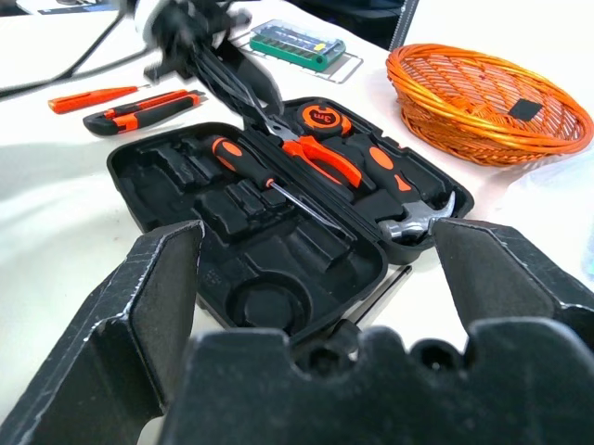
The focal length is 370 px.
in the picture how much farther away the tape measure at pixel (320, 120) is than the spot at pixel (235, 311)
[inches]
7.2 inches
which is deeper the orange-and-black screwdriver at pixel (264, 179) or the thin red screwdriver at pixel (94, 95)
The thin red screwdriver
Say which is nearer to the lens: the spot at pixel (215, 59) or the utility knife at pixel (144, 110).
The spot at pixel (215, 59)
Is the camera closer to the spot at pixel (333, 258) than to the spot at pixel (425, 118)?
Yes
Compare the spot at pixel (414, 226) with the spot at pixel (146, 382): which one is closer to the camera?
The spot at pixel (146, 382)
